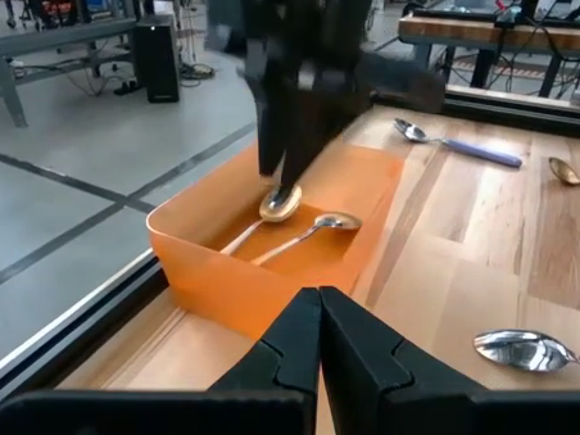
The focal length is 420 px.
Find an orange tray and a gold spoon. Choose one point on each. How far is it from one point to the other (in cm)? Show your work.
Orange tray: at (236, 293), depth ≈ 24.4 cm
Gold spoon: at (561, 168), depth ≈ 45.4 cm
Offset in the image plane ≈ 35.0 cm
Depth offset = 45.4 - 24.4 = 21.0 cm
Straight-line distance = sqrt(offset in the image plane^2 + depth offset^2) = sqrt(35.0^2 + 21.0^2) = 40.8 cm
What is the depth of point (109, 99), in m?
3.44
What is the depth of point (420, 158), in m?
0.50
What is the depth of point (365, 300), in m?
0.30
